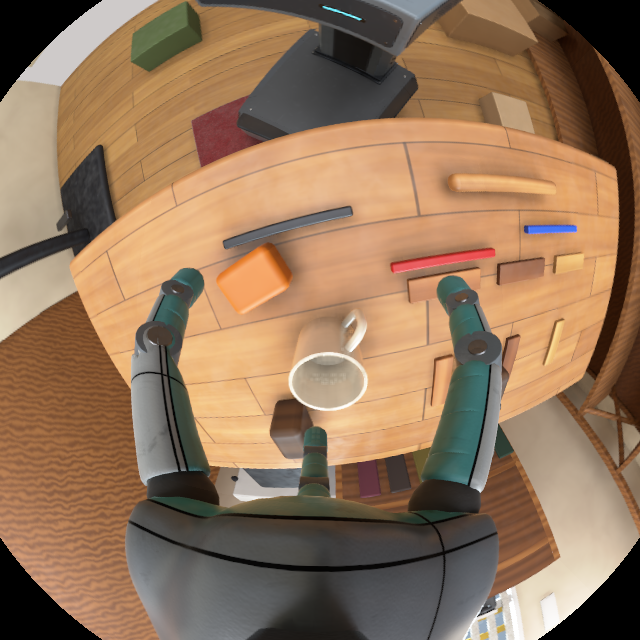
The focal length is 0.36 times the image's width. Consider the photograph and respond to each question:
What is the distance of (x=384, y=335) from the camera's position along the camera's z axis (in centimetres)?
34.1

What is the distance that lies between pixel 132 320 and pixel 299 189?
1.236ft

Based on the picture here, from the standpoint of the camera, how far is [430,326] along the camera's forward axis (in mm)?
333

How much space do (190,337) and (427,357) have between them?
401mm

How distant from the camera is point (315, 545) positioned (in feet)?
0.06

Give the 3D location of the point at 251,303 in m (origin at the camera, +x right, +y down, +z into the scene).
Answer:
(-0.081, -0.020, 0.269)

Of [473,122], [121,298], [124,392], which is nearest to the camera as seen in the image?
[473,122]

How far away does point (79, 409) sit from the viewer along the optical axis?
69.8cm

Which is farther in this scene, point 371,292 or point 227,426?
point 227,426

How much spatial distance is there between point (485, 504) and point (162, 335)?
112.3cm

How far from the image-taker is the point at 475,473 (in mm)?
37

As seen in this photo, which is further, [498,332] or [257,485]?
[257,485]

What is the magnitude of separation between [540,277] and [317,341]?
41.6 cm

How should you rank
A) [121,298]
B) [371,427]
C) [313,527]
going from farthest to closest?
[371,427], [121,298], [313,527]

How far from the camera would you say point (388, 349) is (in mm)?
353

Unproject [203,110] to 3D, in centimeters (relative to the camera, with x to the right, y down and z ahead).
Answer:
(-53.7, -96.6, 66.7)

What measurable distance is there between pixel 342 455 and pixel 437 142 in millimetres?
630

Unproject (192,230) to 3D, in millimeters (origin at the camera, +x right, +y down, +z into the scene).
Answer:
(-177, -124, 274)

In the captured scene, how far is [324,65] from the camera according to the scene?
1.423ft

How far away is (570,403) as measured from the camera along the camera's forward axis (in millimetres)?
903

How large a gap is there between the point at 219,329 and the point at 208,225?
159 mm

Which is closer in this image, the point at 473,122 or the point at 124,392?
the point at 473,122

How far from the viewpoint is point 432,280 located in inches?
11.42
